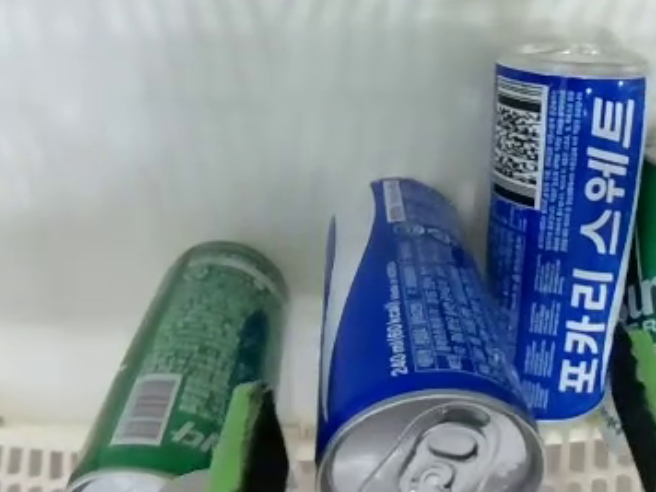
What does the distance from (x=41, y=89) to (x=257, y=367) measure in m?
0.14

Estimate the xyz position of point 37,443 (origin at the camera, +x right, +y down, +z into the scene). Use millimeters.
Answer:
(-137, 93, 286)

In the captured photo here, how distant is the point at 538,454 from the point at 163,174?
17.4 centimetres

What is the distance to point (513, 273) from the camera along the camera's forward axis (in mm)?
212

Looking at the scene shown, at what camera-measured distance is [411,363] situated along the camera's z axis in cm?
14.4

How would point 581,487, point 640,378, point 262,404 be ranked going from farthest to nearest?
point 581,487 > point 262,404 > point 640,378

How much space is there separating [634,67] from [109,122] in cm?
18.7

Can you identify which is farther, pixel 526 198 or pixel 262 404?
pixel 526 198

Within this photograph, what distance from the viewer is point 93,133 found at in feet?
0.81

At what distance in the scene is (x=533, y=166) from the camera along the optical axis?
0.20 meters

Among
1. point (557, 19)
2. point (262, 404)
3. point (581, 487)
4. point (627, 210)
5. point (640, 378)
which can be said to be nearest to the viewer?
point (640, 378)

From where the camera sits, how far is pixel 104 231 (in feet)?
0.86

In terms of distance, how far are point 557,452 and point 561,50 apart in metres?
0.17

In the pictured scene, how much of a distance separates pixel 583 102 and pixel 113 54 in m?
0.17

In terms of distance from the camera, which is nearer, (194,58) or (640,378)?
(640,378)

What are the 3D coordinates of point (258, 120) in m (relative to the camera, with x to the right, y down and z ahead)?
(-0.026, -0.045, 0.242)

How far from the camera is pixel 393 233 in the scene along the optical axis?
20.5 cm

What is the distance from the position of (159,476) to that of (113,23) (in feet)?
0.53

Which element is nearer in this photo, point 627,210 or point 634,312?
point 627,210

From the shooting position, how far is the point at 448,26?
224 mm

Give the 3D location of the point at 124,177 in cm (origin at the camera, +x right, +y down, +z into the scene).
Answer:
(-8.0, -2.5, 25.3)

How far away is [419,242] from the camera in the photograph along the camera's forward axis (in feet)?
0.65

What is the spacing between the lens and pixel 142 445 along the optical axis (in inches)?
6.36
